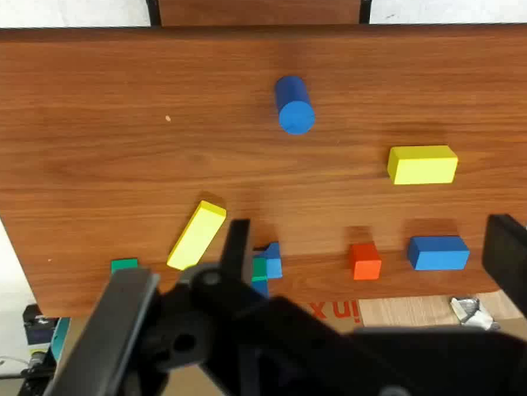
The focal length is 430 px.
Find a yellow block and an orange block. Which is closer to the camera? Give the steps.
Yellow block: at (210, 215), depth ≈ 45.8 cm
Orange block: at (363, 253), depth ≈ 50.8 cm
Compare the depths: 45.8 < 50.8
Closer to the camera: yellow block
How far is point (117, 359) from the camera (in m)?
0.084
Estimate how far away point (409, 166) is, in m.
0.428
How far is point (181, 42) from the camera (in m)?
0.371
